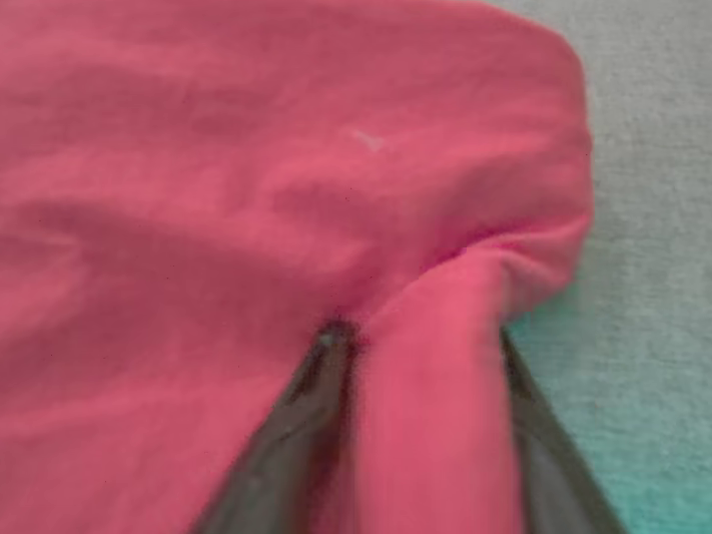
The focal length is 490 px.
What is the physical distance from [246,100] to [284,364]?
0.06 metres

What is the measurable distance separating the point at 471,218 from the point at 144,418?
70mm

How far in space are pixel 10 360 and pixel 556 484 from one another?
0.09 metres

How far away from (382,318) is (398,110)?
43 mm

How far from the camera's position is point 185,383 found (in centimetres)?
9.4

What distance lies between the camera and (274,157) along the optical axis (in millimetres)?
105

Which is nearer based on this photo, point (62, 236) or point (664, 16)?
point (62, 236)

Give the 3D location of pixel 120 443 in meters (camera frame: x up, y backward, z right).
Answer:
(-0.030, -0.086, -0.040)

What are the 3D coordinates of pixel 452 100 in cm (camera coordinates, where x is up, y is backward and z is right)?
(3.4, -10.2, 2.0)

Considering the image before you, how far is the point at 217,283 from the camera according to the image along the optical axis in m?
0.10

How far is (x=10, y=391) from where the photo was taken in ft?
0.29

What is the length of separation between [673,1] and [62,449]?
0.736ft

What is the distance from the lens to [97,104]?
104 mm

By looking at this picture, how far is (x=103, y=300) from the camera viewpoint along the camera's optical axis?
0.09 metres

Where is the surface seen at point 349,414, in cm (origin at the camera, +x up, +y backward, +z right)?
(-2.6, -8.6, -0.1)

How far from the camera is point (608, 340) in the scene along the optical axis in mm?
94

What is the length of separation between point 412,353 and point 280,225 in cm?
3.7

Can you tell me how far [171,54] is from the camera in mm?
107

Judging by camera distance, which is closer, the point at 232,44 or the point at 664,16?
the point at 232,44

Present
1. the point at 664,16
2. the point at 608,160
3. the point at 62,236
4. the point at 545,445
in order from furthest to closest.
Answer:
the point at 664,16
the point at 608,160
the point at 62,236
the point at 545,445

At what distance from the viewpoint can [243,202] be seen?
0.333ft

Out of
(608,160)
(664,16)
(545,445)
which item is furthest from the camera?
(664,16)
